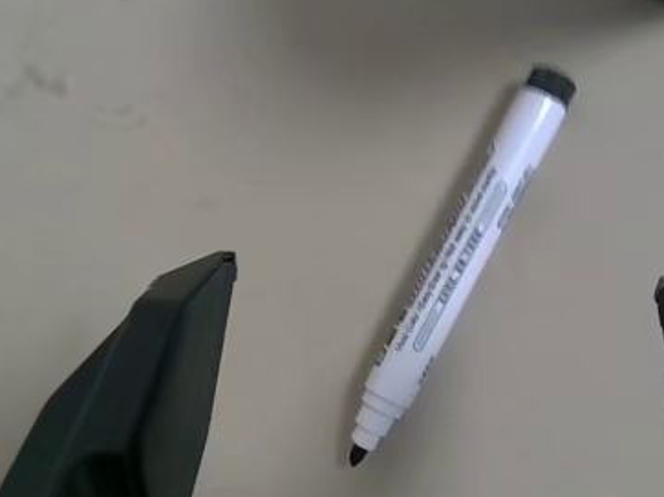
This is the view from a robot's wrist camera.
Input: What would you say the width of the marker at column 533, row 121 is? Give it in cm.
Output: 1.3 cm
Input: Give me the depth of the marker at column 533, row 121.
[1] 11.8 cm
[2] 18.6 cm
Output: 2
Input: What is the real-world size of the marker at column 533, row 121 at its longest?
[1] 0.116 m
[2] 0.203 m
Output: 1
